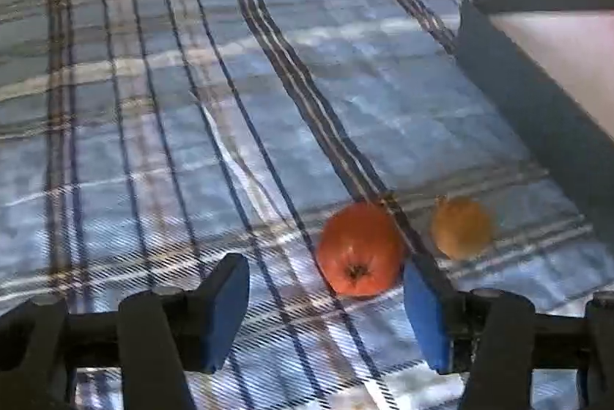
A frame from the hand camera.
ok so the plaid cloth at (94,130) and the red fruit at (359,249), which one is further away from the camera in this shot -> The plaid cloth.
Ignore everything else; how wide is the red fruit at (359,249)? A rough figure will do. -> About 3 centimeters.
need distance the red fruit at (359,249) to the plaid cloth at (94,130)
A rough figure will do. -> About 15 centimeters.
